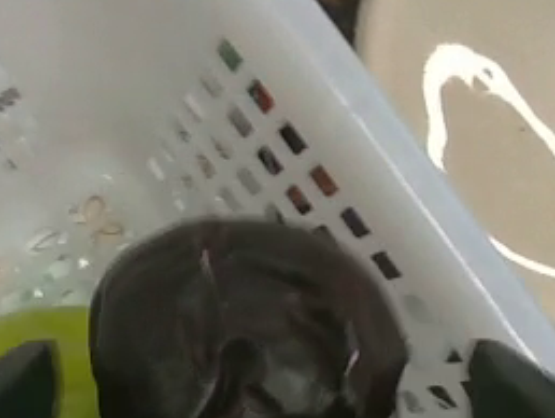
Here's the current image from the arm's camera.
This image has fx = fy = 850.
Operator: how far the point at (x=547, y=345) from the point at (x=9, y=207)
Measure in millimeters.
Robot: 157 millimetres.
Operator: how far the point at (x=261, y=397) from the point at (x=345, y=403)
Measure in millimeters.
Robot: 13 millimetres.
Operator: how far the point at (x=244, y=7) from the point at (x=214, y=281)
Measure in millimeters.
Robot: 55 millimetres.
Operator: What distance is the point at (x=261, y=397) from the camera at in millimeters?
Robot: 128 millimetres.
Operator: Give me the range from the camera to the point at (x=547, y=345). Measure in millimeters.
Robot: 151 millimetres.
